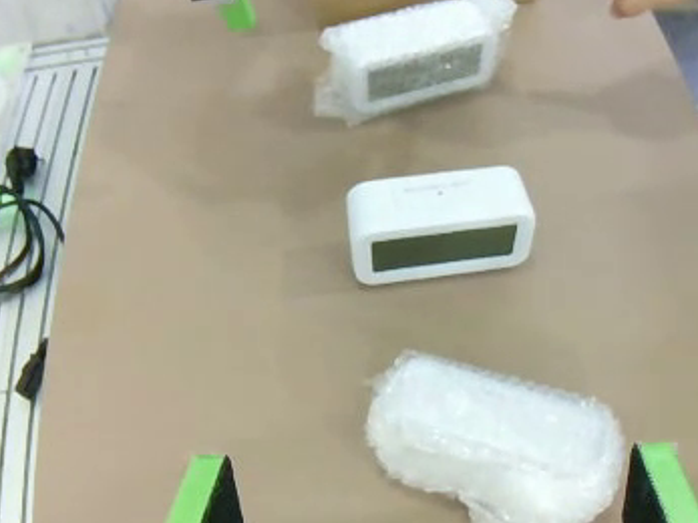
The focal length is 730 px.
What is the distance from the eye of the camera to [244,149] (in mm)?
656

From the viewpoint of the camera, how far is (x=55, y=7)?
6.331 feet

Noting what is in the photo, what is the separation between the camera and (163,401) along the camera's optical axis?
1.733 ft

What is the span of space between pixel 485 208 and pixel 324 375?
167mm

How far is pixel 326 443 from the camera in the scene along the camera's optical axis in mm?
503

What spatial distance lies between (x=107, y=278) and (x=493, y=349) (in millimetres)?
317

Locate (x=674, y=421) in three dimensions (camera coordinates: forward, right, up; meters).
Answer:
(0.490, 0.235, -0.118)

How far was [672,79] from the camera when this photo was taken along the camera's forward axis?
67.8 centimetres

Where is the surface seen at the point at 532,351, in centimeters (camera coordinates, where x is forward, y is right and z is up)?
(53.0, 13.5, -6.7)

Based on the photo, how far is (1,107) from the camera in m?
0.882

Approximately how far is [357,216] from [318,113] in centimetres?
18.8

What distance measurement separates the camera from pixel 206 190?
0.632 meters

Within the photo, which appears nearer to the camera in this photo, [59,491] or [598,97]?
[59,491]

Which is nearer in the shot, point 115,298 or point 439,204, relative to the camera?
point 439,204

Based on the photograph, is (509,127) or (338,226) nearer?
(338,226)

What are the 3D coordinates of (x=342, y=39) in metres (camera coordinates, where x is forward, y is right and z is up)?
(0.611, -0.007, 0.190)

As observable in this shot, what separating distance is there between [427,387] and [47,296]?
1.587 feet

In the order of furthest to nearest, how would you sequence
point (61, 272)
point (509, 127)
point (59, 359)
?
point (509, 127)
point (61, 272)
point (59, 359)

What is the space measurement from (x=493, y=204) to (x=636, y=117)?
0.236 metres

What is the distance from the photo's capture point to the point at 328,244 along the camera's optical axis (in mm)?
592

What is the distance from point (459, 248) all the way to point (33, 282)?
1.569 feet

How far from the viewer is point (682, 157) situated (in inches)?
24.49

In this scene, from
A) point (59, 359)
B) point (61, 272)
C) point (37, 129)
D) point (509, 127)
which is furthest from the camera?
point (37, 129)
